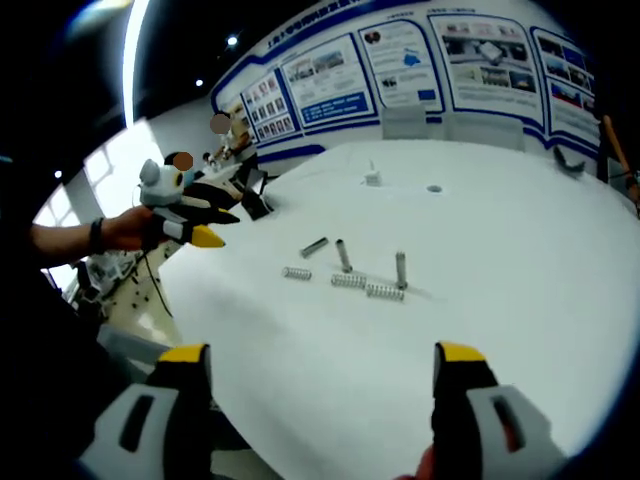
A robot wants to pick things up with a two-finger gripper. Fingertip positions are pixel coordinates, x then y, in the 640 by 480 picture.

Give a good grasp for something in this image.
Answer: [[327, 263], [359, 251]]

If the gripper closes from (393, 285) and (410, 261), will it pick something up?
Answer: Yes

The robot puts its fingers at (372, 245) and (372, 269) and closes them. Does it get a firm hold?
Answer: No

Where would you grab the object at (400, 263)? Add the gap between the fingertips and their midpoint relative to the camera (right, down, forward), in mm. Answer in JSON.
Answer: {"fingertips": [[385, 273], [416, 271]], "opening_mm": 41, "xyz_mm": [99, 32, 255]}

